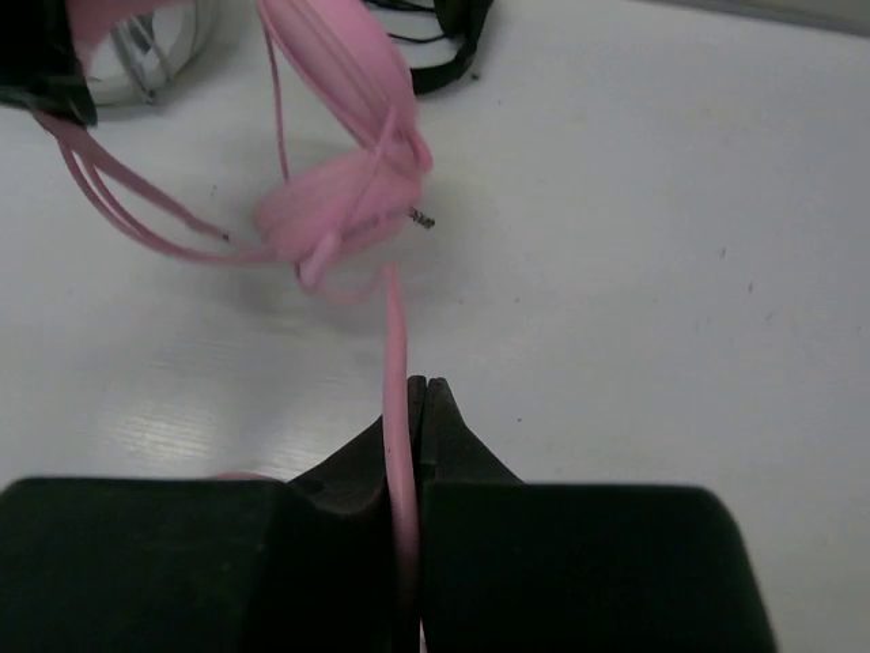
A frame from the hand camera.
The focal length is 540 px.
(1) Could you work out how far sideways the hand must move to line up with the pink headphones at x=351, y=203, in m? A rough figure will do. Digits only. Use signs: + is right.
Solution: -0.05
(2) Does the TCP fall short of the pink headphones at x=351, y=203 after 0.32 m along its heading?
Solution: No.
